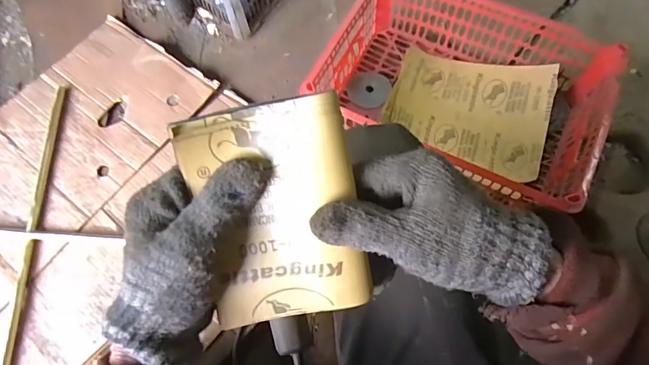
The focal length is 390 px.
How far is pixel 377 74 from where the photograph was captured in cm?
74.9

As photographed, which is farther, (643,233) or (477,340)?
(643,233)

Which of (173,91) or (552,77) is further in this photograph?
(173,91)

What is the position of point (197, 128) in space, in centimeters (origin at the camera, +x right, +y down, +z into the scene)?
(-8.1, -3.4, 24.9)

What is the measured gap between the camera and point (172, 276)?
23.7cm

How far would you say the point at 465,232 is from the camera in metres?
0.237

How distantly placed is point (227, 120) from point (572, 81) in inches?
26.76

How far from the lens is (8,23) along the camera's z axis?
2.813ft

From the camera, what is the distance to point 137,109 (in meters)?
0.774

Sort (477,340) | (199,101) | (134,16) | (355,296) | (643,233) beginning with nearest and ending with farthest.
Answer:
(355,296) < (477,340) < (643,233) < (199,101) < (134,16)

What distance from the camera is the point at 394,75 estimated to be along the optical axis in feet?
2.527

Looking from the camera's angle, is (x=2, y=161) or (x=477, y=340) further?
(x=2, y=161)

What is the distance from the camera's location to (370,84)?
2.466 feet

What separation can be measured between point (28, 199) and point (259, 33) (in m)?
0.542

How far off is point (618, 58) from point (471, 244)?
0.573 metres

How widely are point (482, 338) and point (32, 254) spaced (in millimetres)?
710

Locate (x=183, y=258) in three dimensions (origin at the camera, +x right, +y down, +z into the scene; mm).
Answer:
(-84, 46, 236)

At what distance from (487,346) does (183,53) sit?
2.494 ft

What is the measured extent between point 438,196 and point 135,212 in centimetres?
19.3

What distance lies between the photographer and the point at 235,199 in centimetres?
25.0

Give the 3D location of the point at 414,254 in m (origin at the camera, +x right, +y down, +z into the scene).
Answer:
(0.055, 0.044, 0.240)

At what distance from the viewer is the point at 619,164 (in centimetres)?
70.6

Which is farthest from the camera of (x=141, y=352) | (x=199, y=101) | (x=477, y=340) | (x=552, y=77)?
(x=199, y=101)
